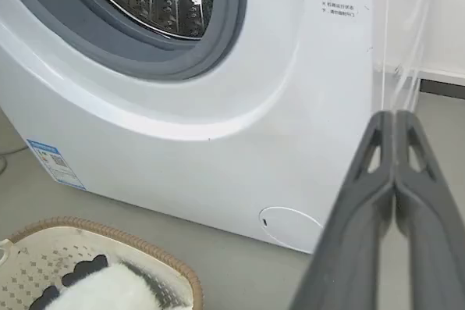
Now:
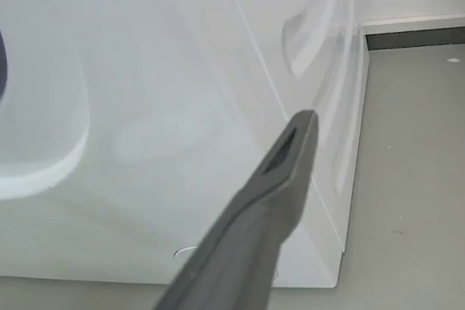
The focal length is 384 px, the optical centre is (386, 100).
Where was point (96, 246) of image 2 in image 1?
[206, 189]
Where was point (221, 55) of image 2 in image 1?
[374, 90]
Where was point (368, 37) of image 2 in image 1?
[422, 80]
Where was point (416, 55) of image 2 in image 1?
[458, 106]
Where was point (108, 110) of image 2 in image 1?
[289, 102]
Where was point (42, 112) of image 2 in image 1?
[231, 90]
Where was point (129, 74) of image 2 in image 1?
[317, 87]
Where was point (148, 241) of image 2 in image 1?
[249, 195]
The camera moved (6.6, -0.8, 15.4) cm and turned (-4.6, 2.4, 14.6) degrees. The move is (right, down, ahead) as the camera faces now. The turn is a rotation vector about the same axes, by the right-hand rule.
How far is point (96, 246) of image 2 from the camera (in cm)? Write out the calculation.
Same point in image 1: (206, 189)
Lens distortion: too large to triangulate
Depth by eye ≈ 41.4 cm
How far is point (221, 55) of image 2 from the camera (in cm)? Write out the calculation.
Same point in image 1: (374, 90)
Lens distortion: small
Corrected for the turn = (374, 90) rotated by (4.6, -2.4, -14.6) degrees = (352, 65)
Disparity in x = 352 - 221 = 131 px
Pixels from centre = 352 - 386 = -34 px
Depth = (focal length × move right - pixels from centre × move ahead) / disparity = (384 × 6.6 - (-34) × 15.4) / 131 = (2534.4 - (-523.6)) / 131 = 3058 / 131 = 23.3 cm
